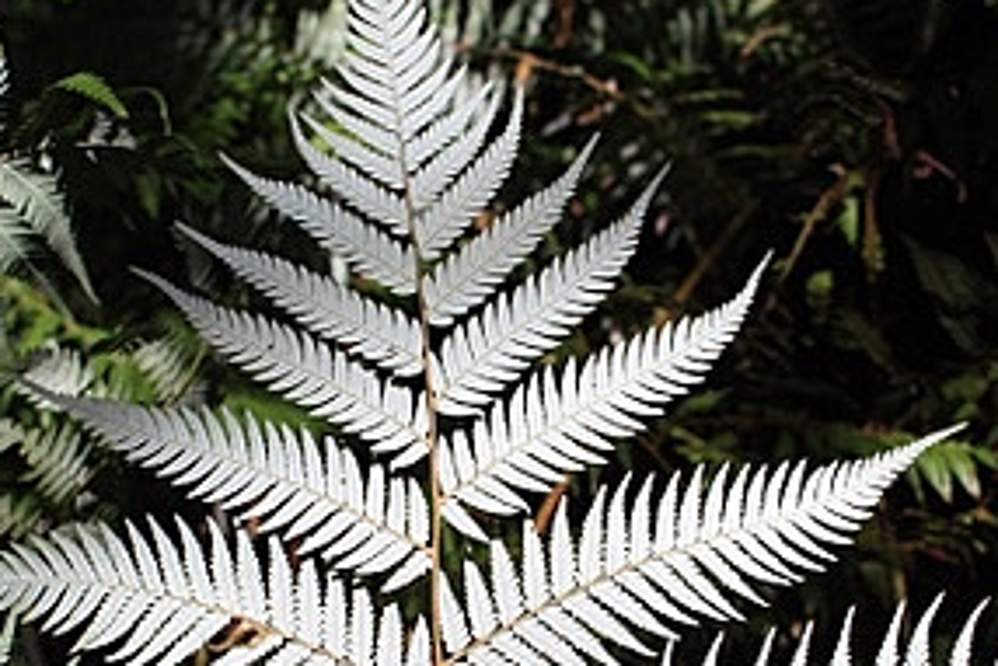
Along the camera's viewing axis, the silver fern frond at column 273, row 479 is 1.21 m out.
The white fern frond at column 654, row 566 has a depth from the camera of 1.19 m.
Seen from the camera, the point at column 368, row 78 lies at a depth of 1.23 m.
Relative to the camera, the point at column 343, row 224 sits at a depth of 1.23 m.
In camera coordinates, the point at column 406, row 162 has a depth of 1.22 m.
From the lens, the point at column 504, row 462 is about 1.21 m away.
